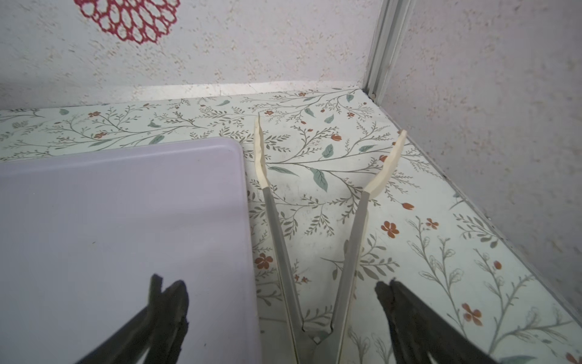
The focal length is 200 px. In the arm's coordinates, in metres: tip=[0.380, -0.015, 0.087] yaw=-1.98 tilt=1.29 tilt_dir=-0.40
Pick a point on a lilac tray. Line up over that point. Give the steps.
Lilac tray: pixel (108, 217)
Where the gripper would land: (288, 331)
Offset right in the picture ≈ -0.184 m
Offset up in the picture ≈ 0.092 m
Picture right, in the arm's axes = (cos(yaw), sin(yaw)) = (cos(-1.98), sin(-1.98)) = (-0.398, -0.917)
Picture up, in the arm's axes = (-sin(yaw), cos(yaw)) = (0.917, -0.398)
Move = offset right × picture right + offset up × picture up = -0.184 × (-0.398, -0.917) + 0.092 × (0.917, -0.398) = (0.158, 0.132) m
New position = tip + move = (0.380, -0.015) + (0.158, 0.132) = (0.538, 0.117) m
Length of the move = √(0.158² + 0.132²) = 0.206 m
Already lined up (within 0.02 m)? 0.206 ≥ 0.02, so no
